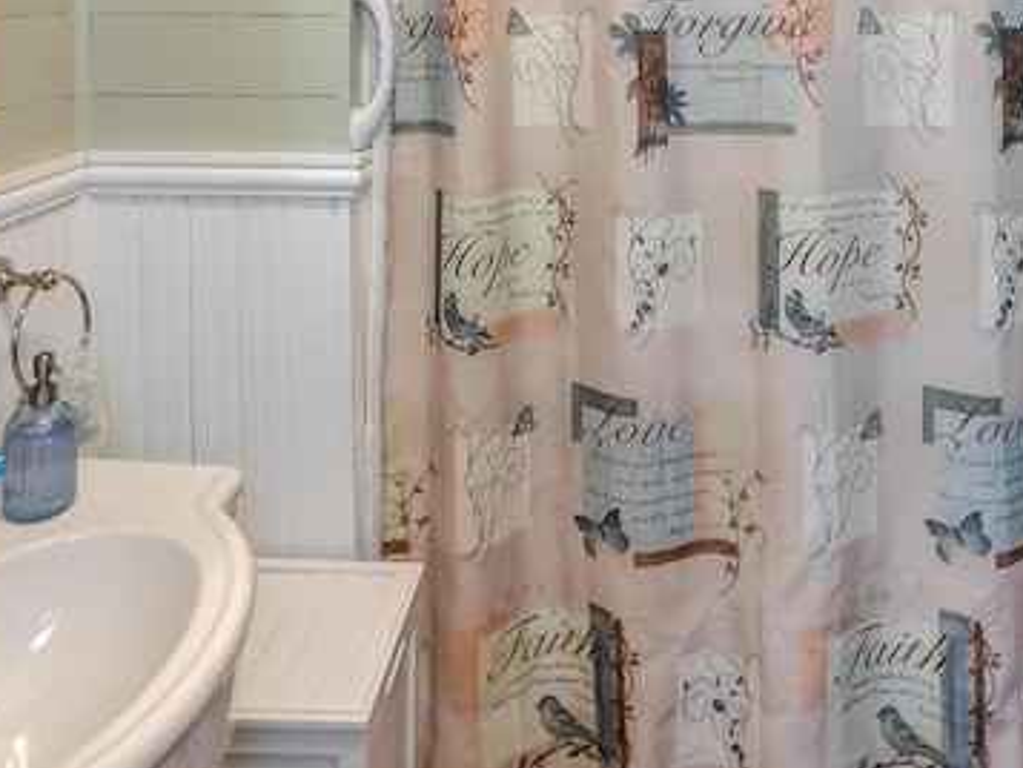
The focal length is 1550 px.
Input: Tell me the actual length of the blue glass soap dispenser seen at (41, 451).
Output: 0.19 m
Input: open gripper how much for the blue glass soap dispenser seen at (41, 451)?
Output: 0.08 m
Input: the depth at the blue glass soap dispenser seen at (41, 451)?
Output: 1.76 m
